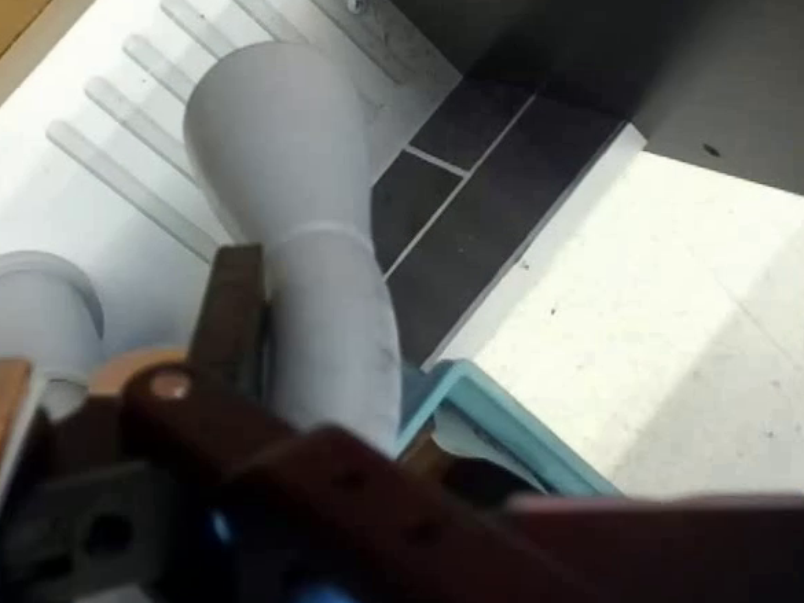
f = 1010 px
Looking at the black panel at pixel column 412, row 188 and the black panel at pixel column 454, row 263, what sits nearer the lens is the black panel at pixel column 454, row 263.
